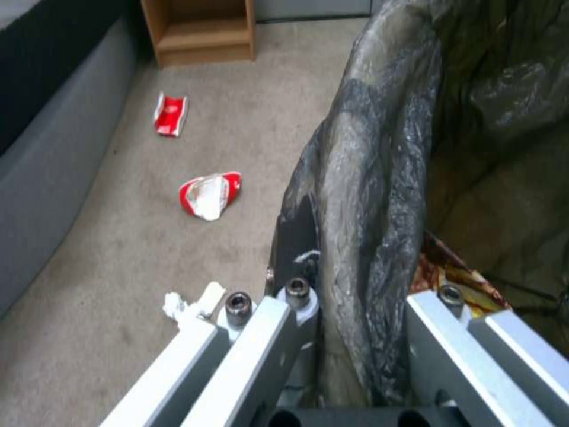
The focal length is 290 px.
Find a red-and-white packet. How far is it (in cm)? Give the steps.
Pixel: (170, 110)
Endpoints: (154, 112), (185, 118)
Span in pixels = √((185 - 154)² + (118 - 112)²) = 32 px
Physical span ≈ 10.3 cm
Depth = focal length × physical span / span in pixels = 290 × 10.3 / 32 = 93.3 cm
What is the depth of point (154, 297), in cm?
60.3
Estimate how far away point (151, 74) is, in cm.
115.5
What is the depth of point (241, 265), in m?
0.629
